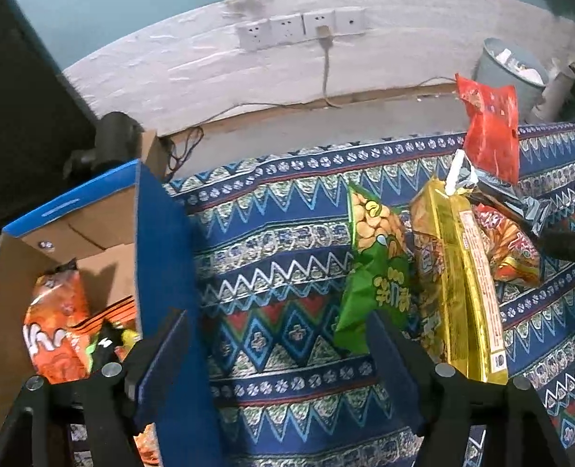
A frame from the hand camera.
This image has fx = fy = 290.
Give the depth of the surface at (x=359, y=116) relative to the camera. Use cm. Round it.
82
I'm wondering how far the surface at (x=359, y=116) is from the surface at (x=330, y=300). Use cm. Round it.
73
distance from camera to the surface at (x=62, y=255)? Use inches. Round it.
11
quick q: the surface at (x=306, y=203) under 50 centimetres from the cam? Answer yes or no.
yes
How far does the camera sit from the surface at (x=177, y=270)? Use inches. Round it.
9
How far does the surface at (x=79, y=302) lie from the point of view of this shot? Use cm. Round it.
24
